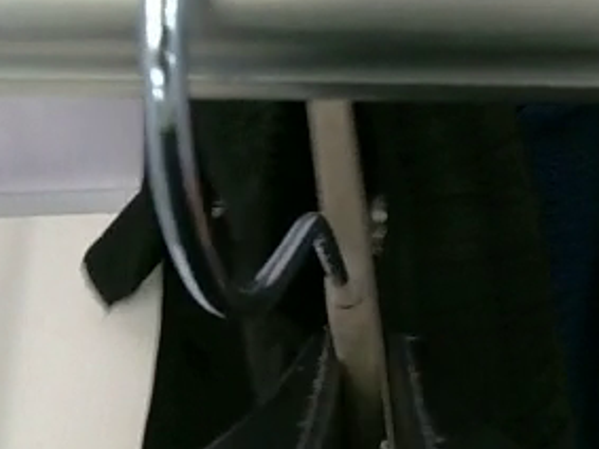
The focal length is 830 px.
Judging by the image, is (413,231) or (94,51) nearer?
(94,51)

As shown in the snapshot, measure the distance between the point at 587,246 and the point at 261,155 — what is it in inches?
4.21

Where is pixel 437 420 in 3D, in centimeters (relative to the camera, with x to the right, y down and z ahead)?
(1.7, 2.4, 10.0)

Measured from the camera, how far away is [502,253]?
15.6 cm

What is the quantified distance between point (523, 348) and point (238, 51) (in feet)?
0.304

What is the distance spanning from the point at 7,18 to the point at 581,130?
15.4cm

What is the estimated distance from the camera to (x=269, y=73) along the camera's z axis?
93mm

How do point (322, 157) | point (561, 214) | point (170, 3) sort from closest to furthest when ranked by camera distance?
point (170, 3), point (322, 157), point (561, 214)

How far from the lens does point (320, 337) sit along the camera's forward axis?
0.463 feet

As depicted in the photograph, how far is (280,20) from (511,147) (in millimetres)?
80

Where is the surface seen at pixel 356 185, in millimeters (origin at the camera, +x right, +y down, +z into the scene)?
(10, -7, 139)

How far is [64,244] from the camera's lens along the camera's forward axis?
0.628 metres

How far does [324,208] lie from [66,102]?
0.470 metres

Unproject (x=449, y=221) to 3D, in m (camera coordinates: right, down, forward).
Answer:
(0.029, -0.001, 0.154)

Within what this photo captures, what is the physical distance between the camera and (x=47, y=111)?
0.583 m

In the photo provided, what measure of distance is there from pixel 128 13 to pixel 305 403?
0.171ft

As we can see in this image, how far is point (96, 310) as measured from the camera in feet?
1.957

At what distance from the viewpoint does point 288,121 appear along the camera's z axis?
0.152 metres

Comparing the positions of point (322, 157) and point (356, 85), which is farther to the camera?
point (322, 157)

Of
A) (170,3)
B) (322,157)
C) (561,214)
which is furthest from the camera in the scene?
(561,214)

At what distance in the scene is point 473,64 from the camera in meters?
0.089

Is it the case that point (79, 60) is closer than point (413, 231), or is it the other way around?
point (79, 60)

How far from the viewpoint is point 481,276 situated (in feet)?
0.511
